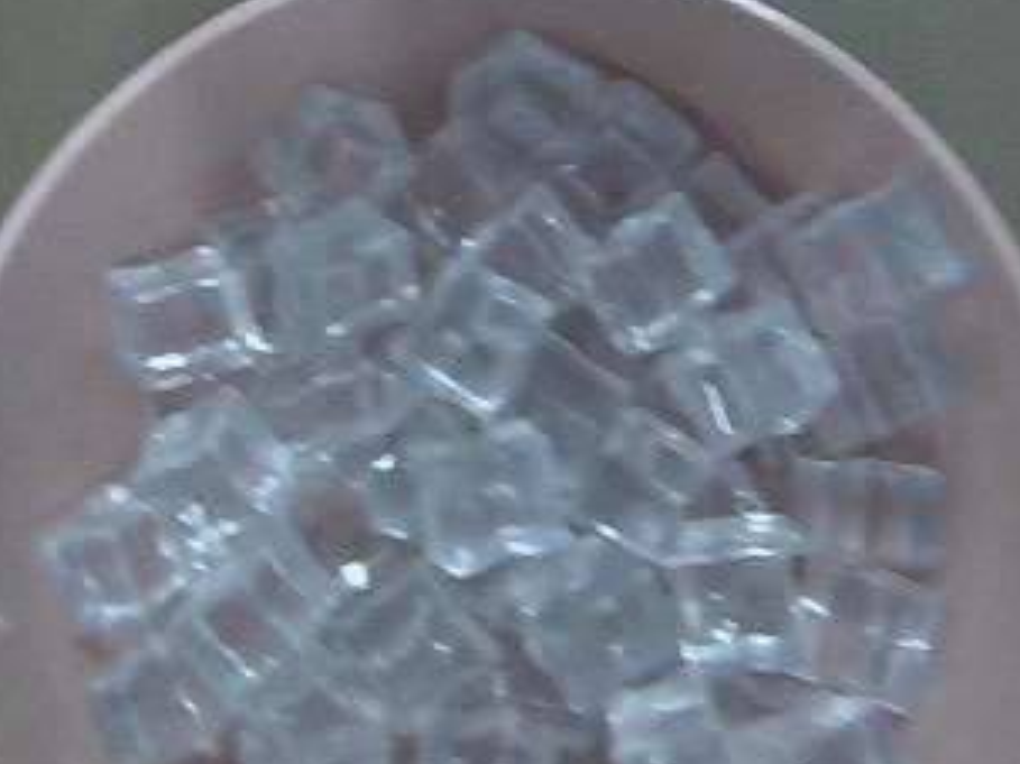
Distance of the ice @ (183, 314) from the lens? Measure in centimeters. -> about 31.0 cm
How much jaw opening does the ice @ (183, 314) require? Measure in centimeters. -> about 2.7 cm
